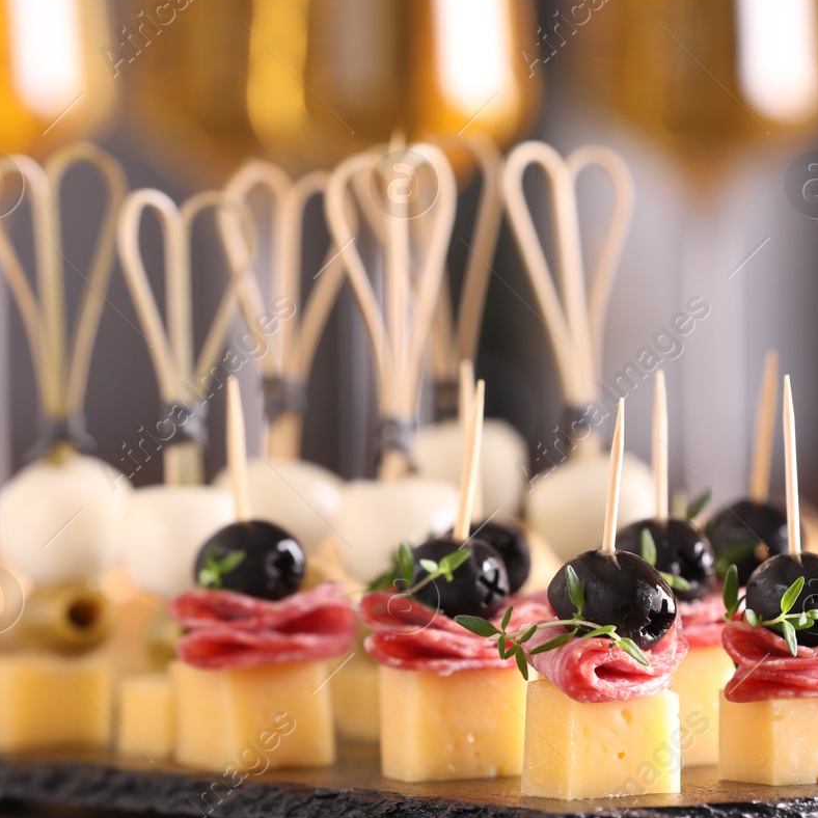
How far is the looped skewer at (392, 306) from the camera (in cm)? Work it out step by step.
Edges: (358, 153), (411, 474)
True span ≈ 4.8 cm
Span in pixels = √((411 - 358)² + (474 - 153)²) = 325 px
Focal length ≈ 5510 px
Depth = focal length · true span / span in pixels = 5510 · 4.8 / 325 = 81.4 cm
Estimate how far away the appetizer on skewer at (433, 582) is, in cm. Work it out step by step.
Edges: (470, 398), (521, 770)
True span ≈ 5.2 cm
Span in pixels = √((521 - 470)² + (770 - 398)²) = 375 px
Depth = focal length · true span / span in pixels = 5510 · 5.2 / 375 = 76.4 cm
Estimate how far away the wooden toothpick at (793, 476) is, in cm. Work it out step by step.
Edges: (785, 375), (795, 555)
True span ≈ 2.5 cm
Span in pixels = √((795 - 785)² + (555 - 375)²) = 180 px
Depth = focal length · true span / span in pixels = 5510 · 2.5 / 180 = 76.5 cm
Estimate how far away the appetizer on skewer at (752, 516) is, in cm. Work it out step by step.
Edges: (769, 352), (779, 553)
True span ≈ 2.9 cm
Span in pixels = √((779 - 769)² + (553 - 352)²) = 201 px
Depth = focal length · true span / span in pixels = 5510 · 2.9 / 201 = 79.5 cm
